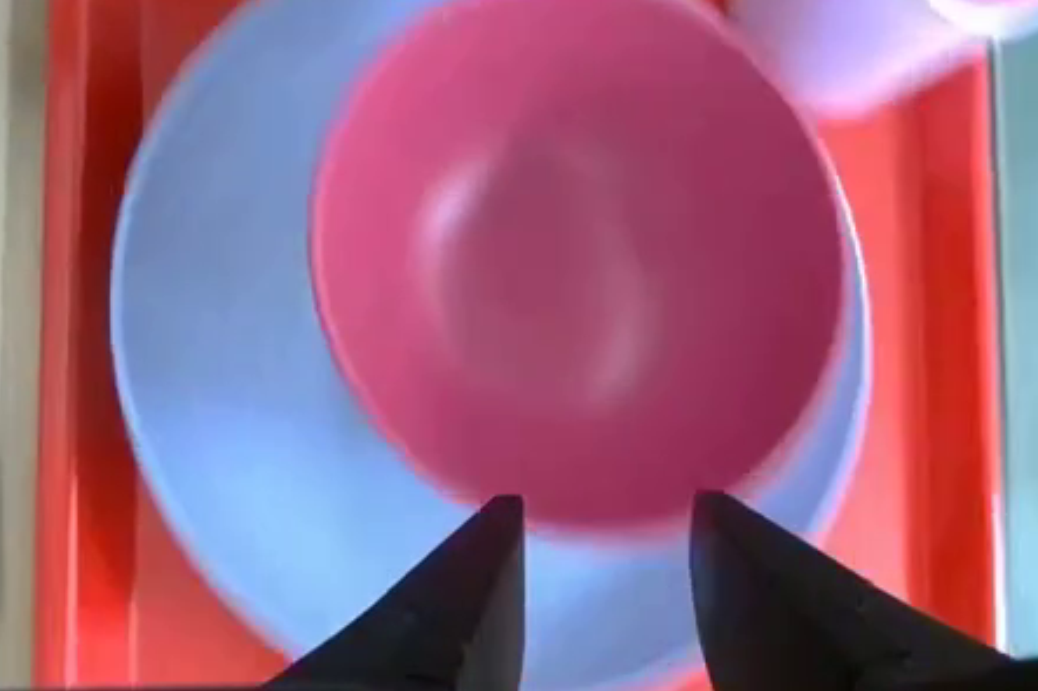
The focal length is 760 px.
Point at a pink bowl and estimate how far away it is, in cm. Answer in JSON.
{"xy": [577, 298], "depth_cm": 25.3}
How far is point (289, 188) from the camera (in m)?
0.24
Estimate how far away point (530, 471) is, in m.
0.20
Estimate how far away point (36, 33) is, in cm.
22.9
